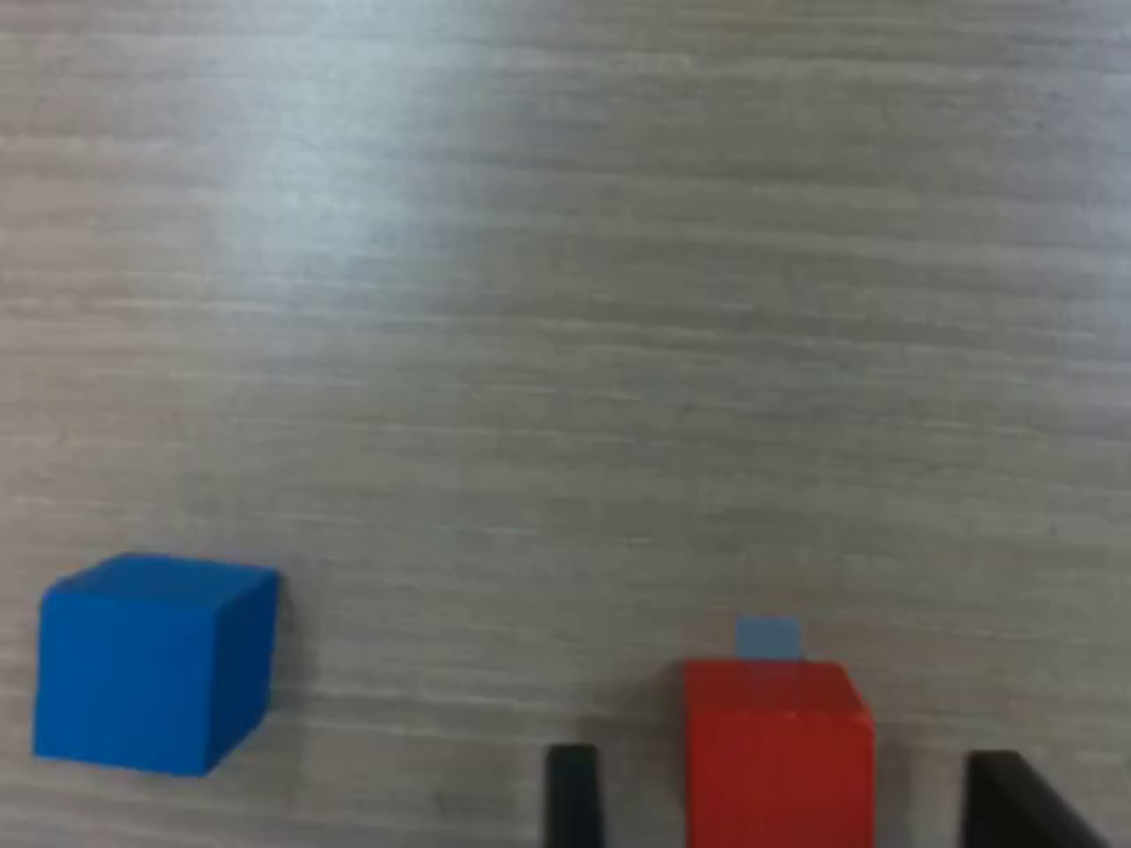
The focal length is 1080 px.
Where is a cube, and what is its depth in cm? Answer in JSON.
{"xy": [154, 643], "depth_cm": 15.1}
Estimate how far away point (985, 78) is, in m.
0.164
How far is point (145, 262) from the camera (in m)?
0.176
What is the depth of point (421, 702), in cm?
17.7
